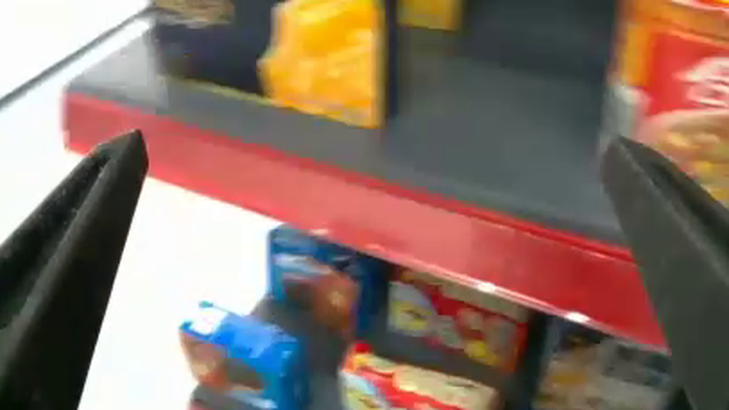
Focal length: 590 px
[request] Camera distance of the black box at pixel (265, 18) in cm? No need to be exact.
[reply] Around 30 cm.
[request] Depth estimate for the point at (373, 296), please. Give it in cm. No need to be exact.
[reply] Roughly 68 cm.
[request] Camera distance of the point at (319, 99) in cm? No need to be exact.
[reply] Maybe 32 cm.
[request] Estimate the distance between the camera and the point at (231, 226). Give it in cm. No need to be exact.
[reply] Roughly 145 cm from the viewpoint.
